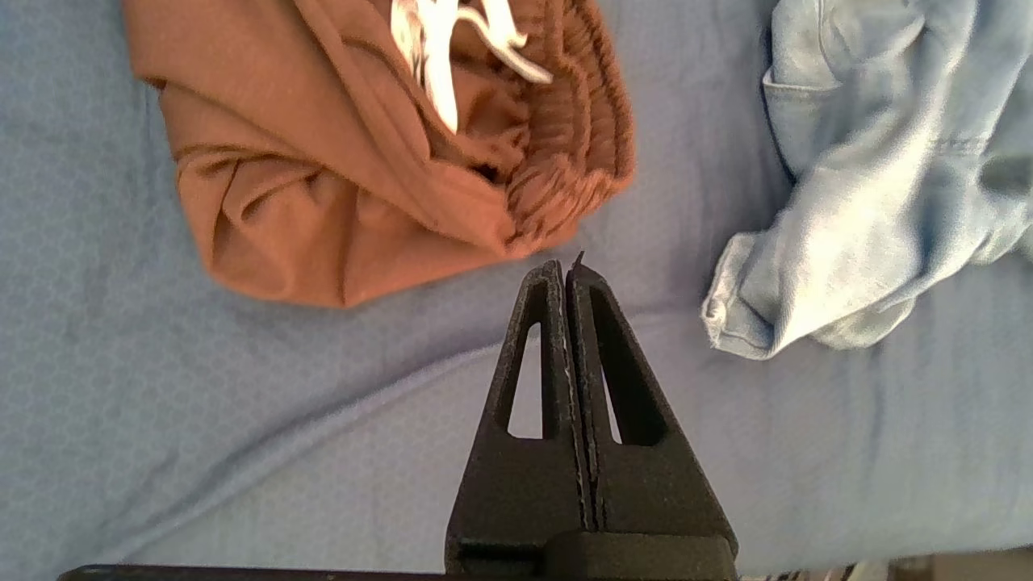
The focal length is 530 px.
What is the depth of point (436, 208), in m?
0.230
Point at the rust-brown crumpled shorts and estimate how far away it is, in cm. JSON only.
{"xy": [355, 162], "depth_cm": 23.0}
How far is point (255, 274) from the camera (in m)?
0.235
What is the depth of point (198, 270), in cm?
25.2
